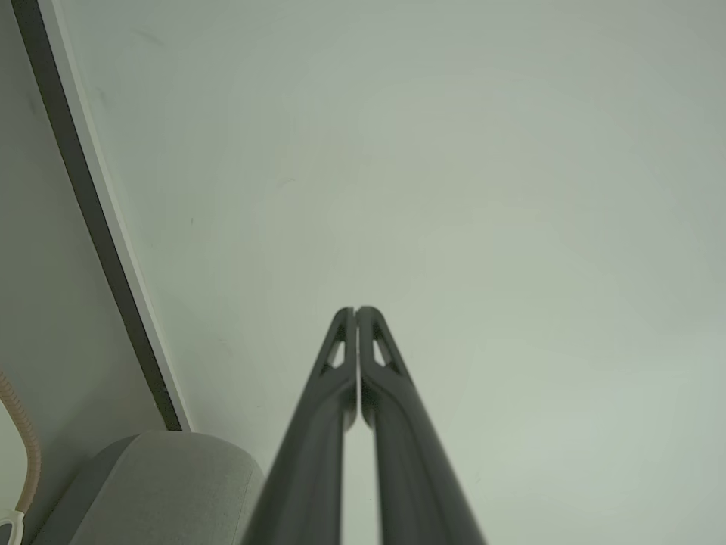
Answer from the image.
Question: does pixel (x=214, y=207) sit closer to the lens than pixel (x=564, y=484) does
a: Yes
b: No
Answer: a

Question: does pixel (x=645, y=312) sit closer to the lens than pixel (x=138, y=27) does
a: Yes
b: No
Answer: b

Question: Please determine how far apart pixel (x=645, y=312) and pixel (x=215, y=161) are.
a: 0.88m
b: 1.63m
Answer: a

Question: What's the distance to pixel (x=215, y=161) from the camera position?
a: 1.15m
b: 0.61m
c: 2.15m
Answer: b

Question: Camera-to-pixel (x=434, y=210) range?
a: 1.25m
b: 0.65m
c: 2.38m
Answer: b

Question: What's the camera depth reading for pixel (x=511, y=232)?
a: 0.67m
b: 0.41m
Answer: a

